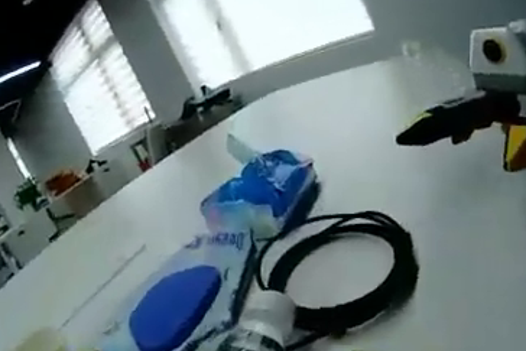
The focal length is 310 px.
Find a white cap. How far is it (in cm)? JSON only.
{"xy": [269, 309], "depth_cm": 18.4}
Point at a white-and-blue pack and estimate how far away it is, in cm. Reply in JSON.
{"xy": [188, 302], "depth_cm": 27.4}
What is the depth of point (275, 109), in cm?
113.8
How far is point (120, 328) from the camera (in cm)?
27.2
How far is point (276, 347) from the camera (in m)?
0.159
